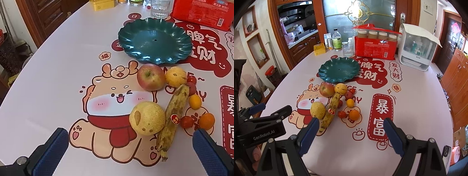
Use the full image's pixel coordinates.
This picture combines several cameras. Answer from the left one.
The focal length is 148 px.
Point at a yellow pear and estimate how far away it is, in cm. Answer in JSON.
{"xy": [147, 118], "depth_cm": 25.4}
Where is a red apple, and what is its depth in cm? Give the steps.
Location: (150, 77)
Opposite edges: (137, 80), (164, 74)
Span in the image = sqrt((164 - 137)**2 + (80 - 74)**2) = 28 px
True span ~ 6.3 cm
Depth = focal length * true span / span in the image = 148 * 6.3 / 28 = 33.3 cm
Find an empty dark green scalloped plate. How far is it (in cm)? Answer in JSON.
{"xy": [154, 43], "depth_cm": 45.7}
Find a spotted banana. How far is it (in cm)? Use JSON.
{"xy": [174, 117], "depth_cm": 27.9}
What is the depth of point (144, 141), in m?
0.294
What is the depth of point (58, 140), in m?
0.092
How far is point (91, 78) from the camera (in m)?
0.389
